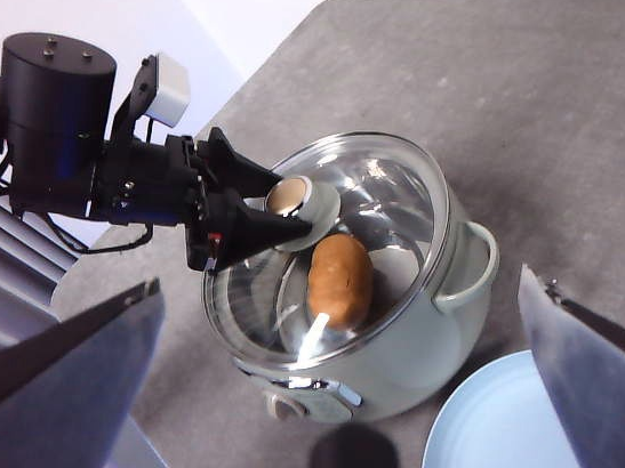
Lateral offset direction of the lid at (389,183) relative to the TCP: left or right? right
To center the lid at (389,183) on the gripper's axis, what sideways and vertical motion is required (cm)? right by 4.2 cm, down by 9.9 cm
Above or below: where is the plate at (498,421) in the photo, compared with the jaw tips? below
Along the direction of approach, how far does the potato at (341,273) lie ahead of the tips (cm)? 27.7 cm
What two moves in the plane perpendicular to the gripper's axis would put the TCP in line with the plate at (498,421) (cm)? right by 12.4 cm, down by 25.2 cm
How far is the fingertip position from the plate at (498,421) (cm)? 34.8 cm
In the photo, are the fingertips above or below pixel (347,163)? below
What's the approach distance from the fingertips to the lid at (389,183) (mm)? 351 mm
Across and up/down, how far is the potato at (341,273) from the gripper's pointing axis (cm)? left by 0.4 cm, down by 15.6 cm
